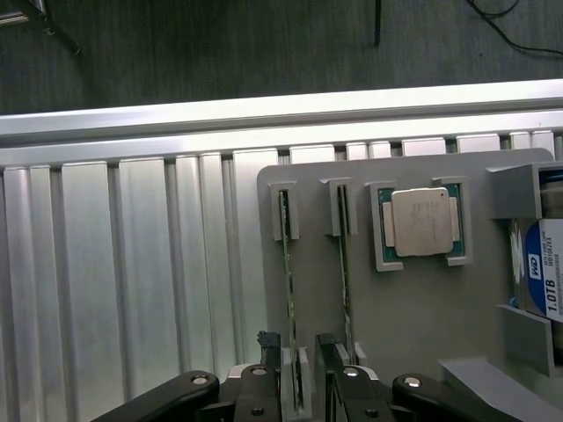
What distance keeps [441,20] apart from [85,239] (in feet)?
4.25

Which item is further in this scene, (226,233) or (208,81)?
(208,81)

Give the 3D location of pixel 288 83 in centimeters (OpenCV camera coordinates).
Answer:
(2.6, -41.8, 110.1)

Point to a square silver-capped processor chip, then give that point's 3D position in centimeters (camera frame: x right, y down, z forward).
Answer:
(420, 221), at (9.0, 0.4, 22.2)

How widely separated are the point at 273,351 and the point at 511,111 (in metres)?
0.25

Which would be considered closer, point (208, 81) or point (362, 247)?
point (362, 247)

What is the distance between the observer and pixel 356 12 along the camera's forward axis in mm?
1119

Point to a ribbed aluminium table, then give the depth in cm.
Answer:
(132,291), 23.7 cm

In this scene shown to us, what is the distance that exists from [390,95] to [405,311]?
0.15 m

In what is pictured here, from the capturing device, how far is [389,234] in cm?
22.3

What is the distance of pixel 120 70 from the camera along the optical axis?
3.545 feet

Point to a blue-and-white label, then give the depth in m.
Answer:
(541, 272), 0.207 m

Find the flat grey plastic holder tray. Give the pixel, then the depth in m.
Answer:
(413, 325), 0.234 m

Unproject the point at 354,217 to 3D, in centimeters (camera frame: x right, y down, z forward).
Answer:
(4.5, 0.2, 21.2)

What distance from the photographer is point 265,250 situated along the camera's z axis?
23.6 centimetres

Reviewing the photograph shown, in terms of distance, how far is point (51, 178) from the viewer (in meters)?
0.24

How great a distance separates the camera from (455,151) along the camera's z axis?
0.816 feet

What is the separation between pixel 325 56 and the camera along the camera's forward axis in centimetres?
111.0

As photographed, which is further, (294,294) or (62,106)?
(62,106)

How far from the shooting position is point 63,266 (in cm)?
23.7

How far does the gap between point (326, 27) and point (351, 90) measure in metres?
0.22

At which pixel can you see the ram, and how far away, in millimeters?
[288,282], 218 millimeters
